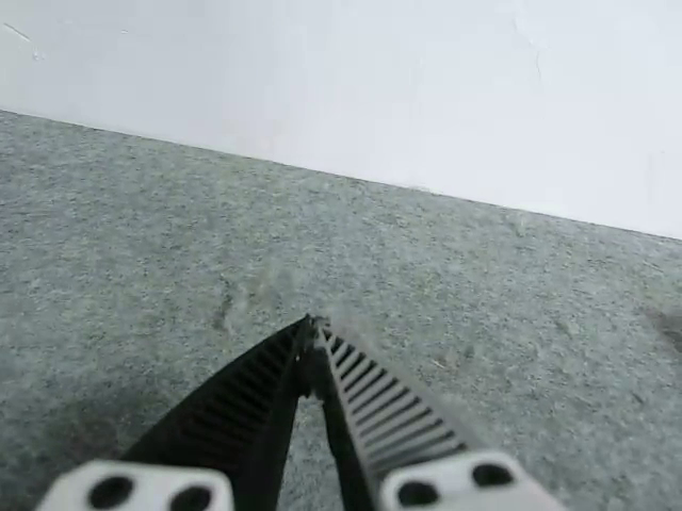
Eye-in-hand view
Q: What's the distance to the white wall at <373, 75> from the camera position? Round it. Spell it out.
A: Forty centimetres.
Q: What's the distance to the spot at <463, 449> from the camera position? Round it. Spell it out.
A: Eight centimetres.
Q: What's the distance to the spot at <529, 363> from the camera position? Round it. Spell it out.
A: Twenty-nine centimetres.
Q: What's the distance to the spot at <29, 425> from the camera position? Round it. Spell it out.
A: Twenty-one centimetres.
